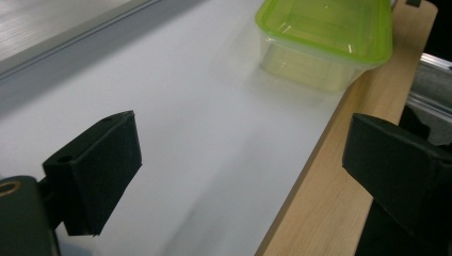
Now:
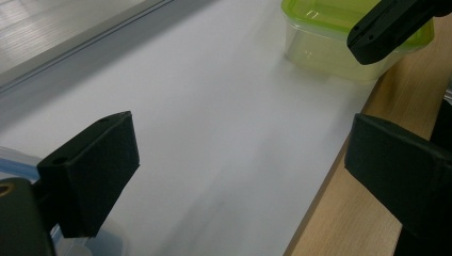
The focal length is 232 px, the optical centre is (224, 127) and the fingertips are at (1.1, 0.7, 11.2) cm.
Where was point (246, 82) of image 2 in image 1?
[222, 90]
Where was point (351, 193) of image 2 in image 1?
[318, 199]
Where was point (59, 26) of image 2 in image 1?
[29, 28]
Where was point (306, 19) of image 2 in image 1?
[278, 33]
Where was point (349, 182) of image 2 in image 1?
[317, 188]
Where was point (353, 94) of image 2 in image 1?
[324, 103]
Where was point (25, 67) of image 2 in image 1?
out of view
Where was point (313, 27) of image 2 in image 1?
[285, 41]
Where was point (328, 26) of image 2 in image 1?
[299, 40]
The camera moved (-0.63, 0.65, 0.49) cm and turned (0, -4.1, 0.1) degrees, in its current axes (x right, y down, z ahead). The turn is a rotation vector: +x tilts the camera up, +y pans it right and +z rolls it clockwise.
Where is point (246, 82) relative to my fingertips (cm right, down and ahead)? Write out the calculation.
Match in image 1: (222, 90)
Lens distortion: small
Without the rotation = (222, 90) rotated by (0, 4.1, -0.1) degrees = (239, 90)
Disparity in y = 90 − 82 = 8 px, too small to triangulate
Depth ≈ 20.7 cm
Right of the camera = (x − centre x) × depth / focal length = (246 − 224) × 20.7 / 232 = 2.0 cm
Down from the camera = (y − centre y) × depth / focal length = (82 − 127) × 20.7 / 232 = -4.0 cm
Offset = (right, down, depth) − fingertips = (2.0, -4.0, 20.7) − (1.1, 0.7, 11.2) = (0.9, -4.7, 9.5) cm
Would closing now pinch that exact spot? no
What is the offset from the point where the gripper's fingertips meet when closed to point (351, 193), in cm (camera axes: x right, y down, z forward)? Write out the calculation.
Match in image 1: (318, 199)
Lens distortion: small
Without the rotation = (318, 199) rotated by (0, 4.1, -0.1) degrees = (338, 201)
Disparity in x = 338 − 351 = -13 px
Pixels from centre = 338 − 224 = 114 px
Depth = (focal length × move right − pixels from centre × move ahead) / disparity = (232 × (-0.63) − 114 × 0.49) / (-13) = (-146.16 − 55.86) / (-13) = -202.02 / (-13) = 15.5 cm
Right of the camera = (x − centre x) × depth / focal length = (351 − 224) × 15.5 / 232 = 8.5 cm
Down from the camera = (y − centre y) × depth / focal length = (193 − 127) × 15.5 / 232 = 4.4 cm
Offset = (right, down, depth) − fingertips = (8.5, 4.4, 15.5) − (1.1, 0.7, 11.2) = (7.4, 3.7, 4.3) cm
Would closing now pinch that exact spot? no
